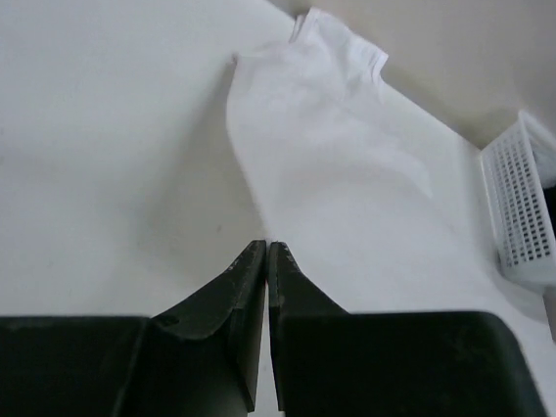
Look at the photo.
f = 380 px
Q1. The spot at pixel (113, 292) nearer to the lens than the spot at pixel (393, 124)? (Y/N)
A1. Y

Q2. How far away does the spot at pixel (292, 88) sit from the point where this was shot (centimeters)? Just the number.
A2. 50.7

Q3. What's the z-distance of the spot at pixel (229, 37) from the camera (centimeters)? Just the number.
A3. 47.2

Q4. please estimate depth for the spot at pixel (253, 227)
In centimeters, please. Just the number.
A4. 39.8

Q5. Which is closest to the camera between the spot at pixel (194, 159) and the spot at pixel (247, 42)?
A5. spot at pixel (194, 159)

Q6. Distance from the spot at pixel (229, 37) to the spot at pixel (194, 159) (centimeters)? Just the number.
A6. 18.6

